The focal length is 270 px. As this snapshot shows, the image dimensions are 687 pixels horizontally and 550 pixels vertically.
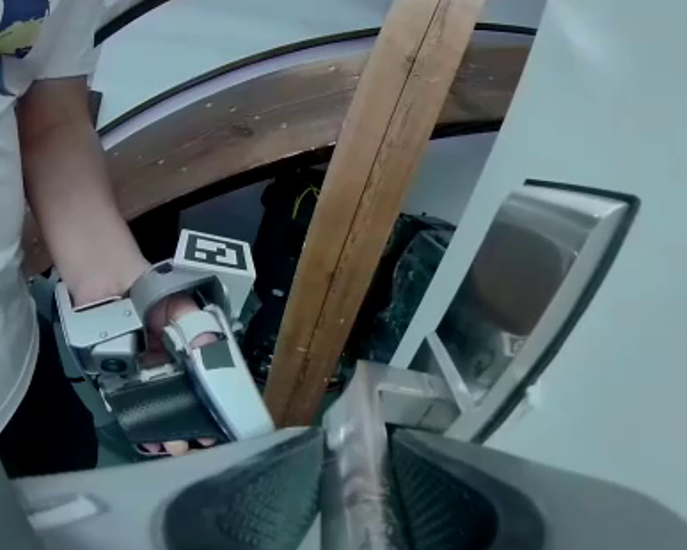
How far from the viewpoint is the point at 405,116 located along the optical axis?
42.3 cm

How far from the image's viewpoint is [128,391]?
154 millimetres

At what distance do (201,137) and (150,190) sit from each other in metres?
0.184

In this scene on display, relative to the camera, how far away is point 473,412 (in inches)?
3.89

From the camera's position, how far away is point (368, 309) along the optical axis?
1.192 metres

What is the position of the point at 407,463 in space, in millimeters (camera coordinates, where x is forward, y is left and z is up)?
(87, -24, -72)

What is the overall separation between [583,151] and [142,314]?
0.260 meters

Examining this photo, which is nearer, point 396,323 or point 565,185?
point 565,185

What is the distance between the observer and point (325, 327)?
0.569m

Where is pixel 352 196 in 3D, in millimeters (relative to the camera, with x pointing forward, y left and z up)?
(470, -15, 141)

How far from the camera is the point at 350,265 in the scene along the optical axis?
520mm

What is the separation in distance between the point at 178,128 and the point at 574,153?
27.72 inches

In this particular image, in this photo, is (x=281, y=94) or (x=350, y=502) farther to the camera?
(x=281, y=94)

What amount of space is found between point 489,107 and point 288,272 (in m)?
0.936

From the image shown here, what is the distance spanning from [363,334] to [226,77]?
3.572 ft

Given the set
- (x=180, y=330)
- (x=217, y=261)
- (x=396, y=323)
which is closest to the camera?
(x=180, y=330)

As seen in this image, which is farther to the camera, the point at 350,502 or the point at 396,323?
the point at 396,323

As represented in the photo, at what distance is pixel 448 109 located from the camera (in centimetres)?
54.2

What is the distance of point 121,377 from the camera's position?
0.157 metres

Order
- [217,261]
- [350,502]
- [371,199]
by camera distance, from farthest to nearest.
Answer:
1. [371,199]
2. [217,261]
3. [350,502]

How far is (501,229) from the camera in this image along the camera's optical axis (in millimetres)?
124

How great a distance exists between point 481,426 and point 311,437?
7.2 centimetres

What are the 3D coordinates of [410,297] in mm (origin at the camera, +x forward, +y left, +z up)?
(968, -249, -81)
